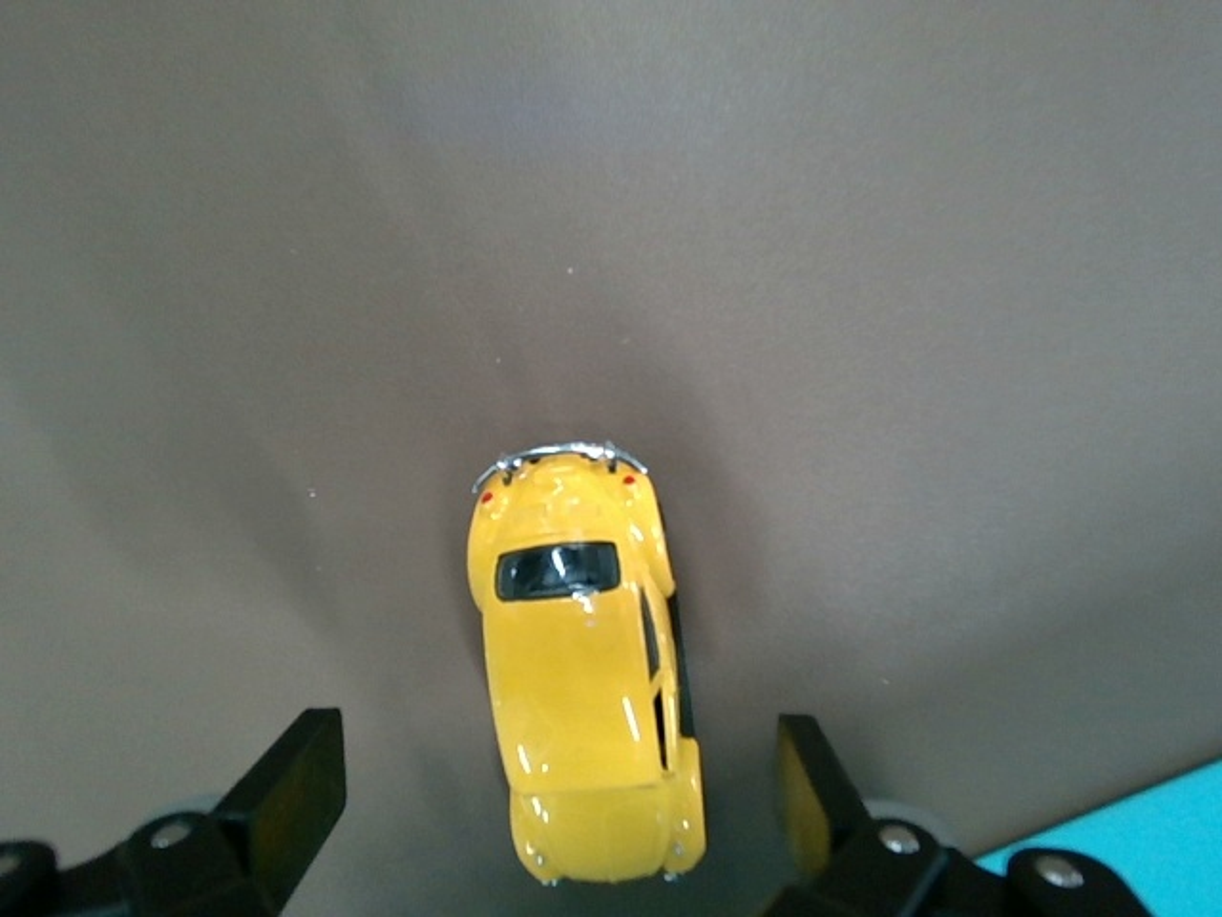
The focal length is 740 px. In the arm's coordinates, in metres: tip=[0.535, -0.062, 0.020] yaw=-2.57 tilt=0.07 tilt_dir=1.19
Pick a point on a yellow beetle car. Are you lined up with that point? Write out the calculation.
Yellow beetle car: at (581, 684)
Where the gripper would land: (567, 730)
Gap right in the picture ≈ 0.004 m
Gap up in the picture ≈ 0.013 m
Picture right, in the arm's axes = (cos(yaw), sin(yaw)) = (cos(-2.57), sin(-2.57)) = (-0.841, -0.541)
Picture up, in the arm's axes = (-sin(yaw), cos(yaw)) = (0.541, -0.841)
Move = gap right × picture right + gap up × picture up = 0.004 × (-0.841, -0.541) + 0.013 × (0.541, -0.841) = (0.004, -0.013) m
Goal = tip + move = (0.535, -0.062) + (0.004, -0.013) = (0.539, -0.075) m
Length of the move = √(0.004² + (-0.013)²) = 0.014 m
Lined up (within 0.02 m)? 0.014 < 0.02, so yes
